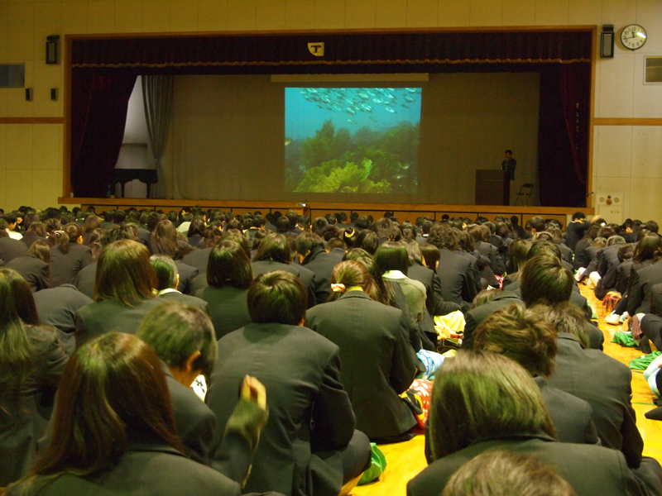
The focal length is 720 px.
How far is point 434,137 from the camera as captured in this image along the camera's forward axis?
18.2 m

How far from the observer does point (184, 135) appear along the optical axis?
1966 centimetres

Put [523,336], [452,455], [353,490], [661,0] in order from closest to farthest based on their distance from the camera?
1. [452,455]
2. [523,336]
3. [353,490]
4. [661,0]

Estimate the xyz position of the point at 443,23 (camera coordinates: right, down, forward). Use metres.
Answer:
(2.22, -4.46, 14.23)

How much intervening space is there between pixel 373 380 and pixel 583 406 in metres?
1.61

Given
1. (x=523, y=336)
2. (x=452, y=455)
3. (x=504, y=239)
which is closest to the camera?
(x=452, y=455)

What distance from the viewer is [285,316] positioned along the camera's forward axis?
274 cm

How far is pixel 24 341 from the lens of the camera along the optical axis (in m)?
2.72

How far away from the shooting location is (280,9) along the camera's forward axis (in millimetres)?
14766

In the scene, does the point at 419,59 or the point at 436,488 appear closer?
the point at 436,488

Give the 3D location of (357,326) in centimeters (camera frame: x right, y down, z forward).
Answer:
(13, 39, 359)

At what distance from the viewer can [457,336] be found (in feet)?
19.4

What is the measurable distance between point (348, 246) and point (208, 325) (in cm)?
543

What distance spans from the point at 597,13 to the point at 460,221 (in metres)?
7.01

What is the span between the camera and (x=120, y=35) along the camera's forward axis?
15.4 meters

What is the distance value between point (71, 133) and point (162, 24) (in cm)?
338

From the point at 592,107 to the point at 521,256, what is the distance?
10012mm

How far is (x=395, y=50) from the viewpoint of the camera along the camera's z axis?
14.5m

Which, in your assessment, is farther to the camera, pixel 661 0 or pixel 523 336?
pixel 661 0

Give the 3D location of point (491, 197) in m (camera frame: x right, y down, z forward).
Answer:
(3.45, -1.07, 15.37)

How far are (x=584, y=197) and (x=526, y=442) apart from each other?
14.1m

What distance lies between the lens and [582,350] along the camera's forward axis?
105 inches

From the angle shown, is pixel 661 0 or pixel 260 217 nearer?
pixel 260 217
